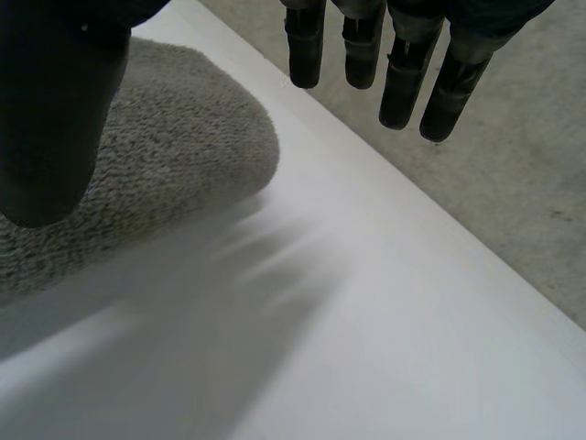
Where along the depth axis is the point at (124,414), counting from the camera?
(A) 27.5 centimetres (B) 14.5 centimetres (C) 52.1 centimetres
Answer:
B
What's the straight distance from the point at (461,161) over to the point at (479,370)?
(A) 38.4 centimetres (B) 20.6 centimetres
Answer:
A
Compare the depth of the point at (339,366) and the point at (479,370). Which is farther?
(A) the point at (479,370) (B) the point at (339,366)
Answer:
A
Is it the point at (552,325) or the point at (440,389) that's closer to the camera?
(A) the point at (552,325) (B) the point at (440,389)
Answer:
B
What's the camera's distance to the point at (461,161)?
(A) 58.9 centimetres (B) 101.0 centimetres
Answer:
A
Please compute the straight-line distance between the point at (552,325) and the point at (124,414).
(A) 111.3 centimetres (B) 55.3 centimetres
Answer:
B
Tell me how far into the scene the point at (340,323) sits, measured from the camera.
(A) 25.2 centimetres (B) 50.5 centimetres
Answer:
A
